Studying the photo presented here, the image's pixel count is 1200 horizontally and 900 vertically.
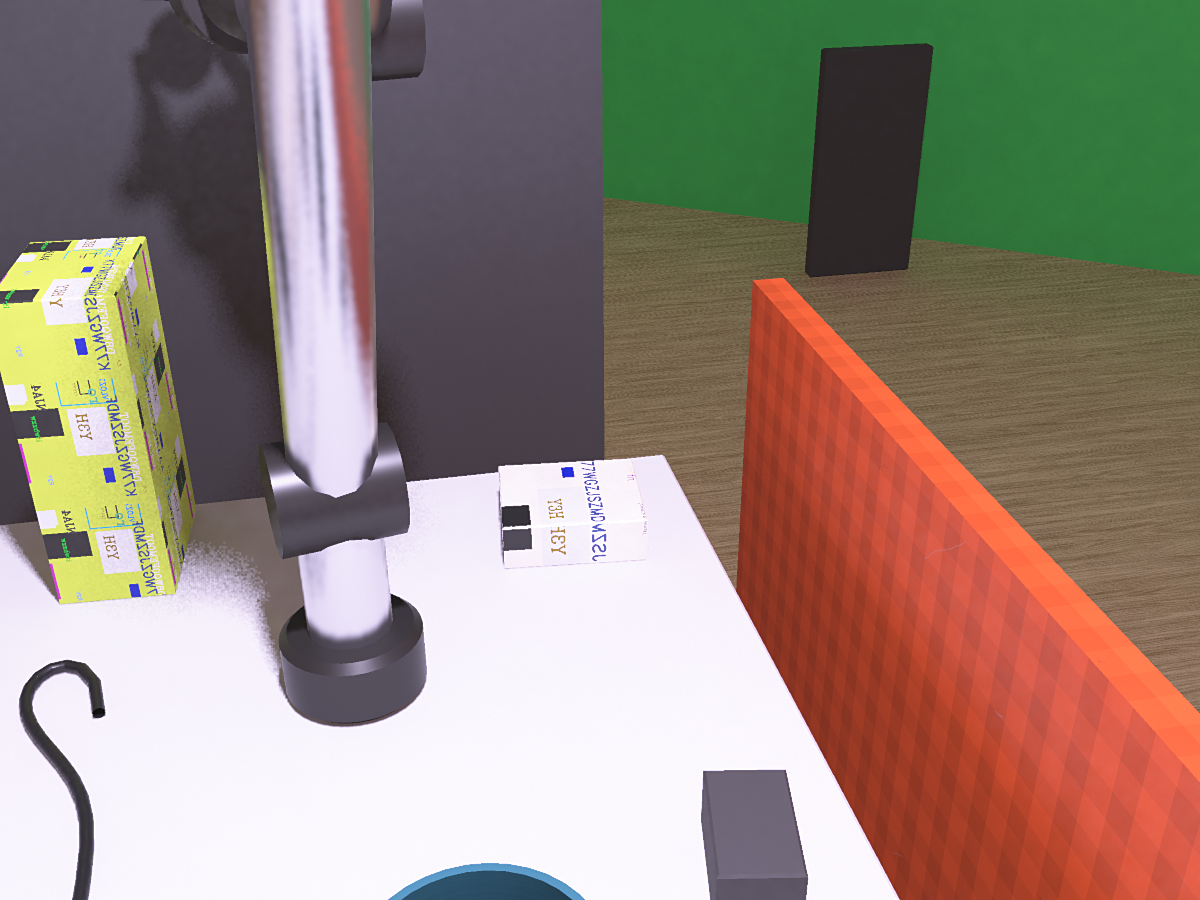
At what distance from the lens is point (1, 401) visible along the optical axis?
0.96 meters

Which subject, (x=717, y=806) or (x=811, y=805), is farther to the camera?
(x=811, y=805)

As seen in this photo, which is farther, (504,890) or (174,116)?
(174,116)

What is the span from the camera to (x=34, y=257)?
0.65 meters

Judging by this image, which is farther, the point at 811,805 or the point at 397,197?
the point at 397,197

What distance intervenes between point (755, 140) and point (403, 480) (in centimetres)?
318.8

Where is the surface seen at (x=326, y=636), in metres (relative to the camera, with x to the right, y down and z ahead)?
(-0.126, 0.086, 0.579)

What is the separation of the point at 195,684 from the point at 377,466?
0.16 meters

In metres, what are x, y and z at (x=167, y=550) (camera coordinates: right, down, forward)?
(-0.231, 0.054, 0.670)

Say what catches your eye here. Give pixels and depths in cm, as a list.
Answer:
- block (751, 836): 48.4 cm

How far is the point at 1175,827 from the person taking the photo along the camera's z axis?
409 millimetres

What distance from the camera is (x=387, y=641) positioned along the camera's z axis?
1.923ft

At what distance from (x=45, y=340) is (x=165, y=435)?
0.10 metres

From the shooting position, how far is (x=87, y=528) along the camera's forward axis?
655 millimetres

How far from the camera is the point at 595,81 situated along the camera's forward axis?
3.077 ft

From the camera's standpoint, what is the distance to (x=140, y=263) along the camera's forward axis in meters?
0.66

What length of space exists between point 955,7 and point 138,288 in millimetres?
2968

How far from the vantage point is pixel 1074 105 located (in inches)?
124.71
